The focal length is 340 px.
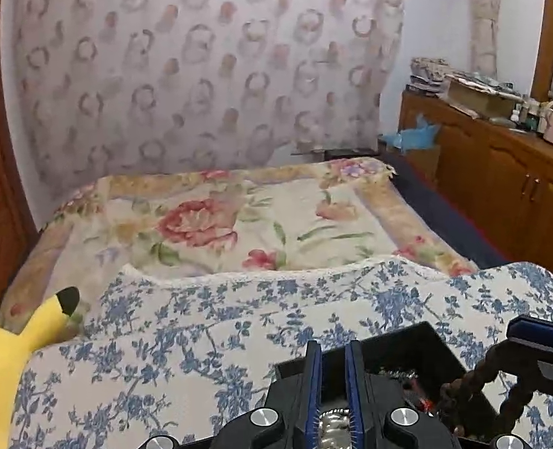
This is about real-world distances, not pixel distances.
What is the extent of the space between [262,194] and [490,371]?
1.095 m

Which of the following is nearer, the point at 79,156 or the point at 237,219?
the point at 237,219

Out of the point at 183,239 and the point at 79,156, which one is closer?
the point at 183,239

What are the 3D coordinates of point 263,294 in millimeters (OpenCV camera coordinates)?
(-30, 153, 736)

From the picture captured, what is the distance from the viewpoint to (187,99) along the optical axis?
180.3 cm

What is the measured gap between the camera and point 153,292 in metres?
0.681

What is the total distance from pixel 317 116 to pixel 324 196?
3.359ft

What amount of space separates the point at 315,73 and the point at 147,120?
1010mm

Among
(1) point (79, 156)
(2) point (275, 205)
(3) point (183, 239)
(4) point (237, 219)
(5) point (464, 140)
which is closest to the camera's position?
(3) point (183, 239)

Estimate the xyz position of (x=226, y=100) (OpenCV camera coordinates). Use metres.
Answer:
(-0.308, -0.718, 1.863)

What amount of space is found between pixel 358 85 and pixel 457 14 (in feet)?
3.065

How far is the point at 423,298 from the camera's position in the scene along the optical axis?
344 millimetres

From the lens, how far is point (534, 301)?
32.5cm

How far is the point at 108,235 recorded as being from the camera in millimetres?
964

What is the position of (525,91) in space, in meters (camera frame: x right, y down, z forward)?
(1.386, -0.840, 1.475)

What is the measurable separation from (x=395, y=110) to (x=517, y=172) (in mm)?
1057

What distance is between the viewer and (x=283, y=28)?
1.716 meters

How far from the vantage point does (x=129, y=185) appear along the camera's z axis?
1.222 m

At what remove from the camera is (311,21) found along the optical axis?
5.616 feet

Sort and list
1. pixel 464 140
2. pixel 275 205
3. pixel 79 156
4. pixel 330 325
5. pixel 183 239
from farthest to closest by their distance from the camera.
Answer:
1. pixel 79 156
2. pixel 464 140
3. pixel 275 205
4. pixel 183 239
5. pixel 330 325

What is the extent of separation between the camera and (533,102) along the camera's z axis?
1367mm

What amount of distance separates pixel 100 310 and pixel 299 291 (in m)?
0.434

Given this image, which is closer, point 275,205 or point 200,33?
point 275,205
